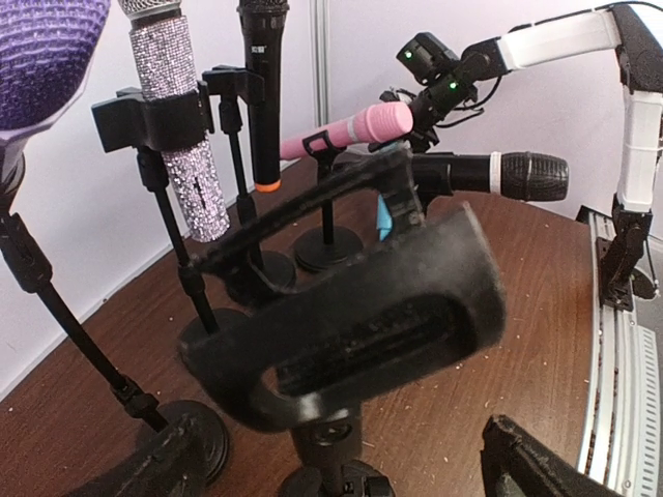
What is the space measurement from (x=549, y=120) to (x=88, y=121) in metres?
0.85

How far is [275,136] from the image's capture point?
1.176ft

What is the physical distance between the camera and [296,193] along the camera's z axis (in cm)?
72.4

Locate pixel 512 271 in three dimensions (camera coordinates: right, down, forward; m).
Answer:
(0.284, 0.021, 0.532)

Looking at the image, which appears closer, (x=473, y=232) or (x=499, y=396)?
(x=473, y=232)

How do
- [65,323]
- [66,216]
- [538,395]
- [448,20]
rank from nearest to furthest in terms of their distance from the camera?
[65,323] → [538,395] → [66,216] → [448,20]

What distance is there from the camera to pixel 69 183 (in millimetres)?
407

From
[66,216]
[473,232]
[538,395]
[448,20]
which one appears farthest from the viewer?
[448,20]

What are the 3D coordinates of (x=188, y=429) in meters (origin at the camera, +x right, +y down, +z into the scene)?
(-0.043, 0.048, 0.084)

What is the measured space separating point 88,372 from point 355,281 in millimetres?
507

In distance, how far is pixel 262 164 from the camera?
1.236ft

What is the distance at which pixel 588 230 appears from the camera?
2.040 ft

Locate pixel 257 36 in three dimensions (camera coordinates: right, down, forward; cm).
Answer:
(-7.7, -20.4, 27.1)

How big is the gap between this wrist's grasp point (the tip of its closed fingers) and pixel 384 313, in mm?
51

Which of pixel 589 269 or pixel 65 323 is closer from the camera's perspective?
pixel 65 323

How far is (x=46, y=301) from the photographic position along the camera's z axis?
158mm

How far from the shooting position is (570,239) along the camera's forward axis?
0.60 metres

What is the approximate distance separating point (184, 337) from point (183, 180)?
0.856 ft

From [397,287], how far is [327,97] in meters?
0.93

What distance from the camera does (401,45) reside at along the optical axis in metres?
0.69

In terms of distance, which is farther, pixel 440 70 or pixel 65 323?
pixel 440 70

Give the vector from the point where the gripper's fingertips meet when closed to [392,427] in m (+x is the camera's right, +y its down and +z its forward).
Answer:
(0.055, 0.132, 0.258)

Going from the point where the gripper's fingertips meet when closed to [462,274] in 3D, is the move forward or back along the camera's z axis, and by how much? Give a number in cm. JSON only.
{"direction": "back", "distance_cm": 2.9}

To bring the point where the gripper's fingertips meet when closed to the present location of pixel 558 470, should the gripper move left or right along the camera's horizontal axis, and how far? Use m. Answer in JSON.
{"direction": "right", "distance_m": 0.048}

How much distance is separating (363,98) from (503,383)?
73.5 centimetres

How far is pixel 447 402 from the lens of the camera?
1.216 feet

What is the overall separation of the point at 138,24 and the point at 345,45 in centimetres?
72.7
